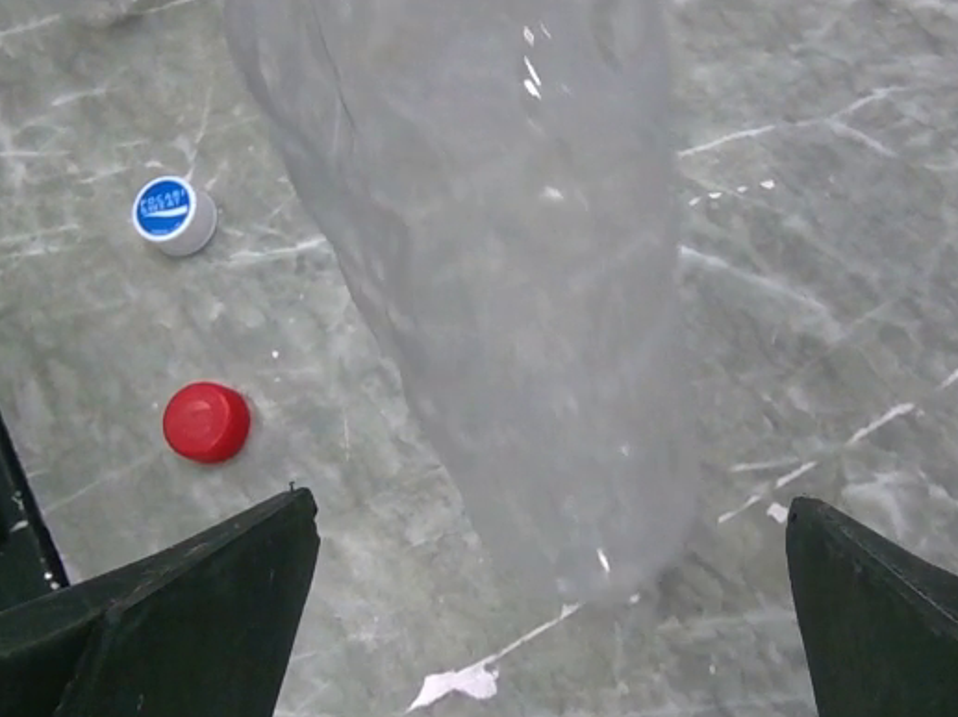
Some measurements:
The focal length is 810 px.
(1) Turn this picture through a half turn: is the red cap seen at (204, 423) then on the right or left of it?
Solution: Right
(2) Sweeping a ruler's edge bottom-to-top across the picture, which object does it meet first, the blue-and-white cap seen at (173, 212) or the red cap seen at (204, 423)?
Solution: The red cap
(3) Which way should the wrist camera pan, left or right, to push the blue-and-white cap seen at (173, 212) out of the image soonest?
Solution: Right
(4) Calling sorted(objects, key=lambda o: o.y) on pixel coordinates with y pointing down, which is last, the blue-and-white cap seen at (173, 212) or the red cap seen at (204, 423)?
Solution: The red cap
